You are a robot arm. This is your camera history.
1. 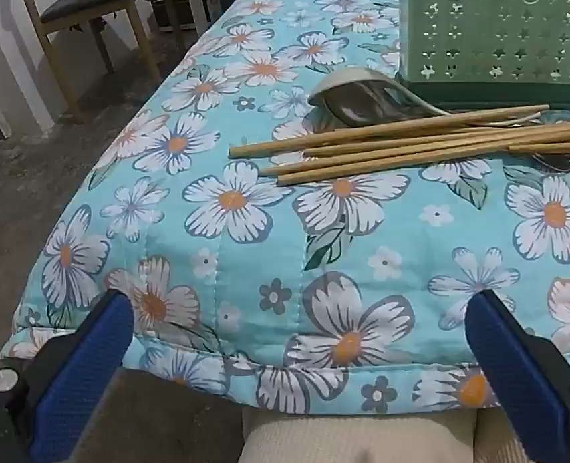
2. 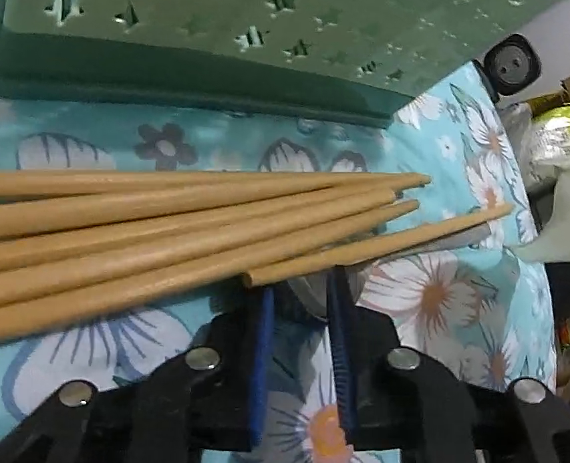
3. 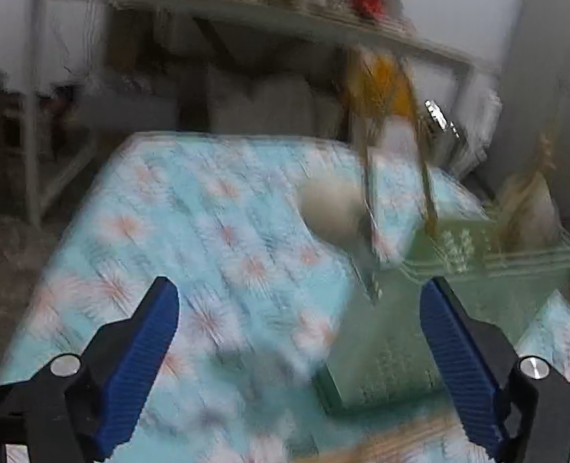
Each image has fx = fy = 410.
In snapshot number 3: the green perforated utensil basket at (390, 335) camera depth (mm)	215
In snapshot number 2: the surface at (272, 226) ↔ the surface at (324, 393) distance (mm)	51
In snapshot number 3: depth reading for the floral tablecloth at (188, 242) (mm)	385
